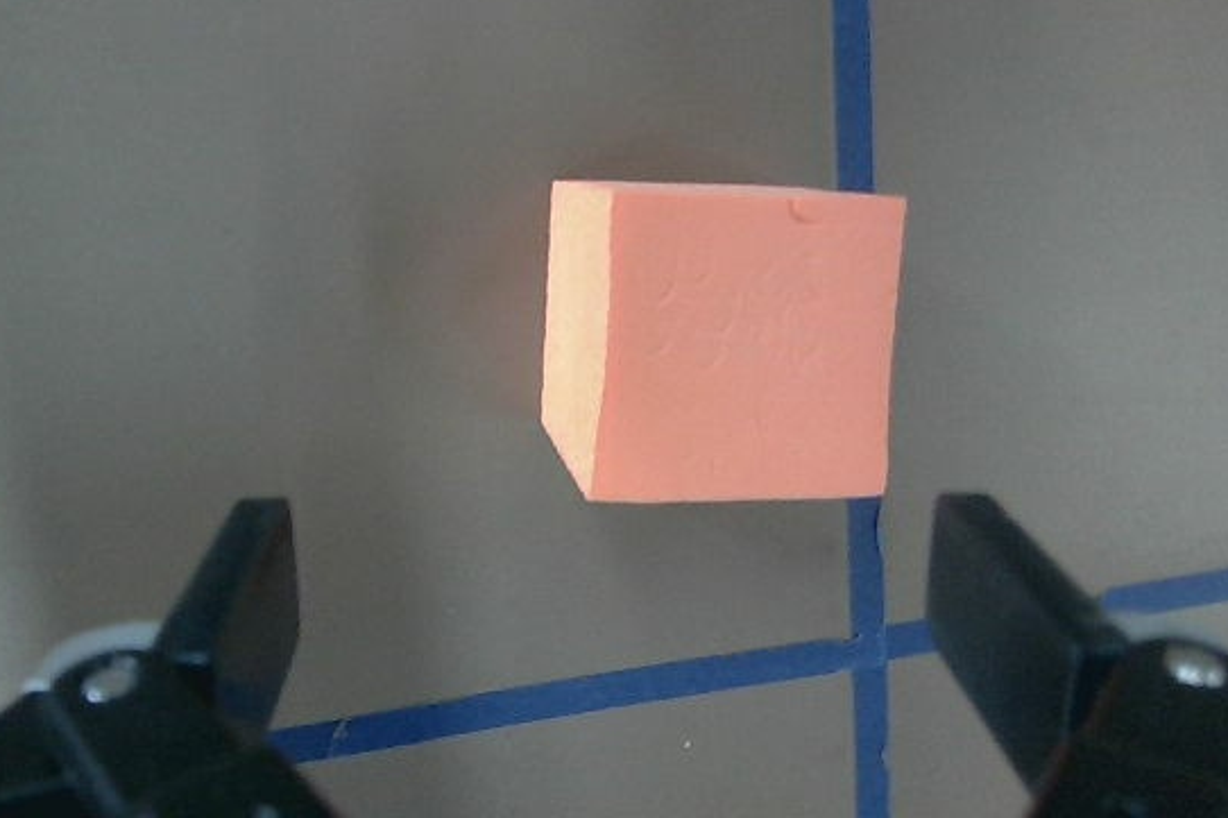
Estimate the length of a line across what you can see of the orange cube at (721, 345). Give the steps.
Physical size: about 6.1 cm
Endpoints: (714, 499), (729, 186)
Apparent size = sqrt((729 - 714)^2 + (499 - 186)^2) = 313 px
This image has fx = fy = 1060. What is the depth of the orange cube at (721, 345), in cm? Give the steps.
Depth = focal length * physical size / apparent size = 1060 * 6.1 / 313 = 20.7 cm
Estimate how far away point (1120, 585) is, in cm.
29.4
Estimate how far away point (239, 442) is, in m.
0.252
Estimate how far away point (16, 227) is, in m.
0.240
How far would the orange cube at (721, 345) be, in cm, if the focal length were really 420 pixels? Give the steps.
Depth = focal length * physical size / apparent size = 420 * 6.1 / 313 = 8.2 cm
